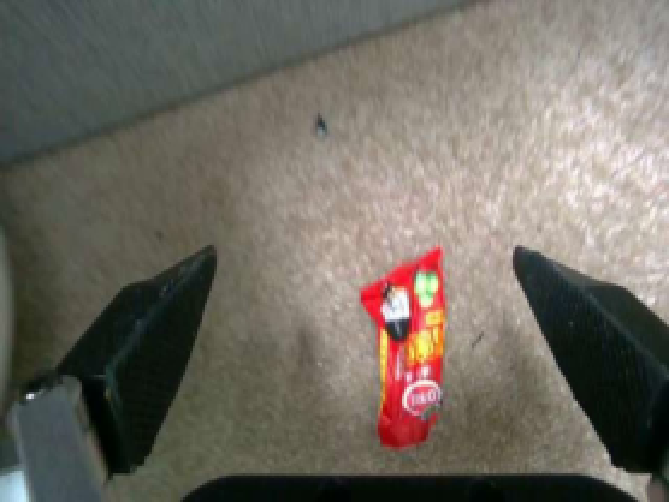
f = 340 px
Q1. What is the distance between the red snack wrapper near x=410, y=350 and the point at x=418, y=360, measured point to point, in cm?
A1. 0.5

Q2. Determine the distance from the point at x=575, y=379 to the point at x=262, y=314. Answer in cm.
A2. 13.9

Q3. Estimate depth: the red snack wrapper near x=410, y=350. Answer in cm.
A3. 16.5

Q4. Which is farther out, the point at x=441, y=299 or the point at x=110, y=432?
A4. point at x=441, y=299

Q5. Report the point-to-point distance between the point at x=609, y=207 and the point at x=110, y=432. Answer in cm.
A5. 22.8

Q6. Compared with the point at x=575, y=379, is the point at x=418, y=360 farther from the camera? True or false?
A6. true

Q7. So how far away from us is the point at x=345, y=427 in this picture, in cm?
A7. 16.9

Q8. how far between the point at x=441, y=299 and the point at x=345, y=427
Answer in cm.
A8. 6.8

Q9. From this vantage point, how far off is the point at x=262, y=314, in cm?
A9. 18.2

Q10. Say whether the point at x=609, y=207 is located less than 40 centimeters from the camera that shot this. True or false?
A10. true

